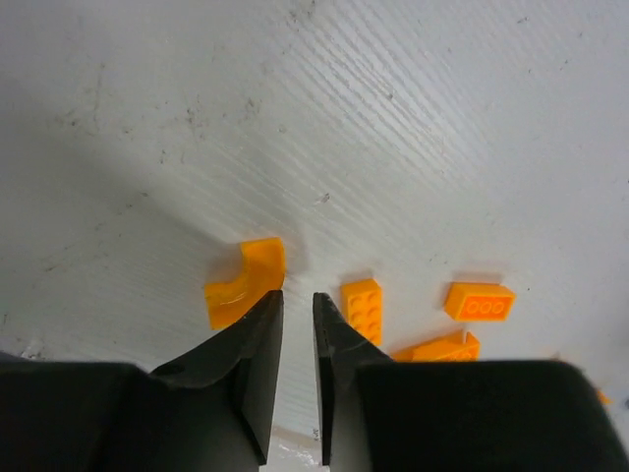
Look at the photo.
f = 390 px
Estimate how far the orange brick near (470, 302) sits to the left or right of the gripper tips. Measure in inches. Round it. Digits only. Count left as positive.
-3
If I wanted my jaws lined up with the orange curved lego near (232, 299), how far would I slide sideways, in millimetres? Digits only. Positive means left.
26
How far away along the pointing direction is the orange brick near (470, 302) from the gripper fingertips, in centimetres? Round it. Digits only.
1
